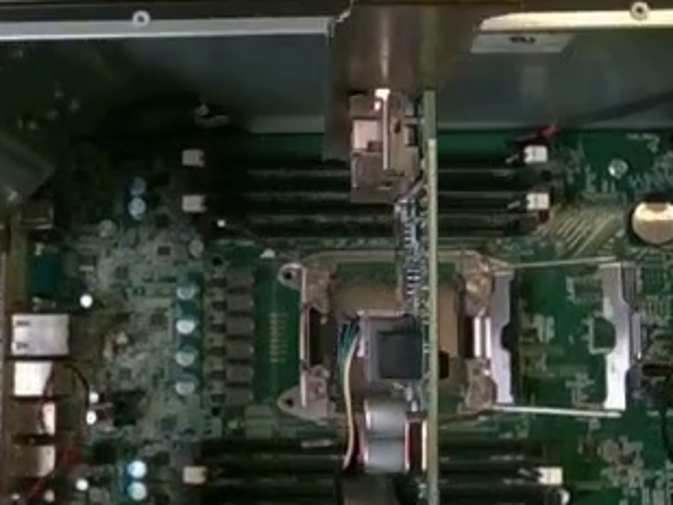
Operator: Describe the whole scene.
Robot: The photo looks down into an open metal case holding a green circuit board. A processor socket with a metal frame sits near the middle, with dark memory slots above and below it. A narrow upright board with thin coloured wires beside it stands in front of the socket and partly blocks the view.
Operator: Let me know whether the spot at (471, 157) is farther from the camera than 81 cm.
Robot: No
Operator: Depth reading at the silver processor socket located at (336, 297)?
Robot: Maybe 37.9 cm.
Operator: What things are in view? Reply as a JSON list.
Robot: ["green circuit board", "processor socket with metal frame", "memory slots", "narrow upright circuit board", "coloured wires", "capacitors", "round coin-like battery", "metal ports", "grey case panel"]
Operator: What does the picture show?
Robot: It shows the inside of an open computer case with a green motherboard, seen from above.
